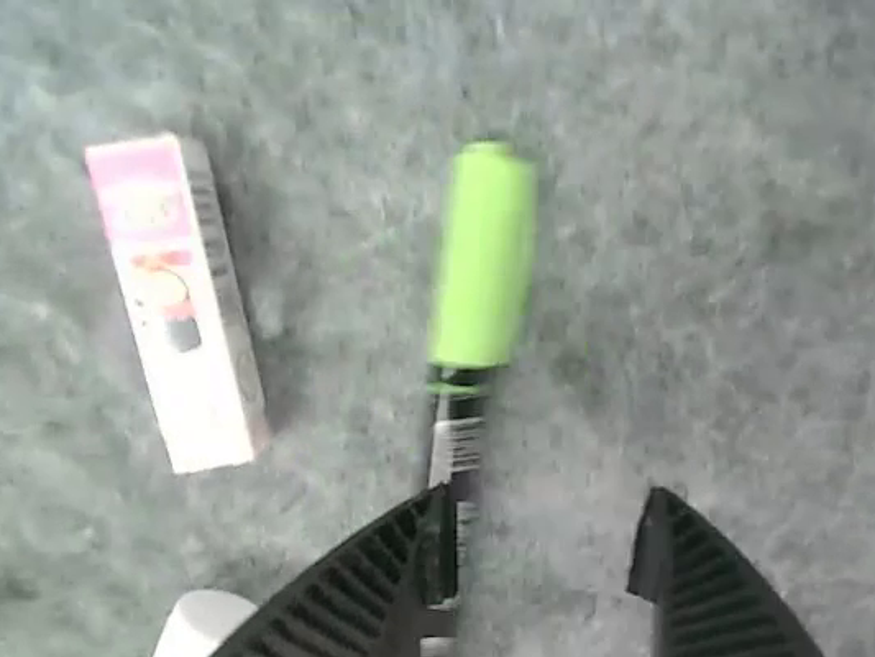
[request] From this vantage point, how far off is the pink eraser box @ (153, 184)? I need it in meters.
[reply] The pink eraser box @ (153, 184) is at a depth of 0.137 meters.
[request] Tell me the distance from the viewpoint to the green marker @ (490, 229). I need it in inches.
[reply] Relative to the camera, the green marker @ (490, 229) sits at a depth of 5.7 inches.
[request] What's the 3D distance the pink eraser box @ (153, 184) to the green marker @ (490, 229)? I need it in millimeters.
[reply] Measured point to point, the pink eraser box @ (153, 184) and the green marker @ (490, 229) are 62 millimeters apart.
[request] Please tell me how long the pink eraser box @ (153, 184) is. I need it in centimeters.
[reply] The length of the pink eraser box @ (153, 184) is about 6.3 centimeters.
